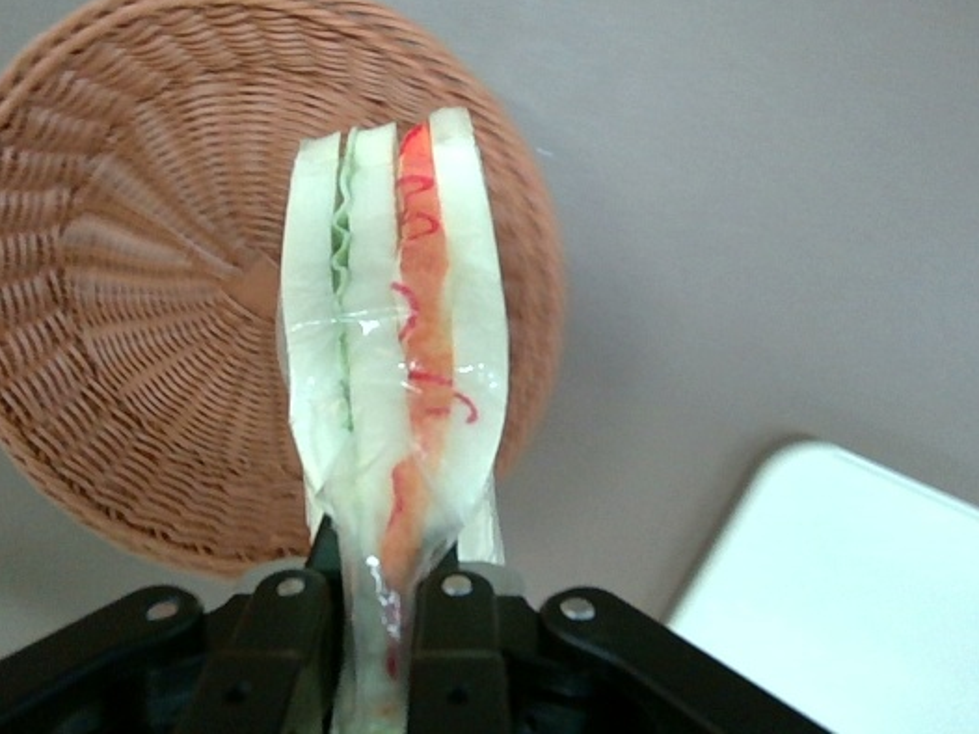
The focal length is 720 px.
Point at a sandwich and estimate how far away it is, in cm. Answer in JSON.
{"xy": [395, 345], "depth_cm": 15.2}
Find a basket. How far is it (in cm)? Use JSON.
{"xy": [131, 306], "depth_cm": 37.7}
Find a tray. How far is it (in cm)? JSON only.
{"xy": [883, 604], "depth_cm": 42.7}
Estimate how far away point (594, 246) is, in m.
0.38
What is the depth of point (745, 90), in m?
0.36
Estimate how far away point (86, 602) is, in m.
0.43
